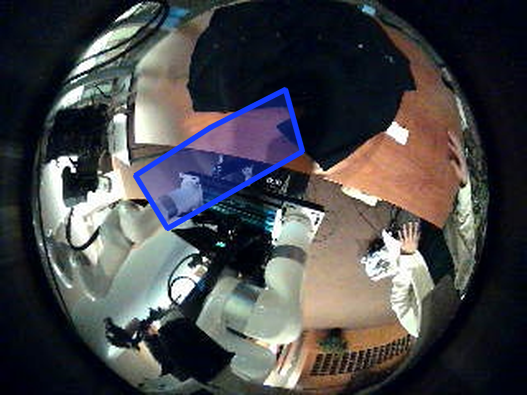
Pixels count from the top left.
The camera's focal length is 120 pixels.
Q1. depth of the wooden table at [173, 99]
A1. About 32 cm from the camera.

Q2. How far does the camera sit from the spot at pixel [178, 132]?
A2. I'd estimate 36 cm.

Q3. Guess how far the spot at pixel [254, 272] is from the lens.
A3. That's 36 cm.

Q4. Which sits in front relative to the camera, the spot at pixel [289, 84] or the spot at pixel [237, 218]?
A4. That would be the spot at pixel [289, 84].

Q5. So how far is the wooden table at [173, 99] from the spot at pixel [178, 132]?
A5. Around 13 cm.

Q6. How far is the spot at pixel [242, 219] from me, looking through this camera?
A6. Its depth is about 48 cm.

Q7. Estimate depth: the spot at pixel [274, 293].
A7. It's roughly 18 cm from the lens.

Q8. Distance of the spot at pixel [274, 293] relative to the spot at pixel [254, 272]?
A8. It's about 20 cm.

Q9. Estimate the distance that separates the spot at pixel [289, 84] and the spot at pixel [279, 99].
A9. It comes to 4 cm.

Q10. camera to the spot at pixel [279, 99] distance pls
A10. The camera is 22 cm from the spot at pixel [279, 99].

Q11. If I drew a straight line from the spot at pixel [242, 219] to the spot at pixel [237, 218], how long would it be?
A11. About 2 cm apart.

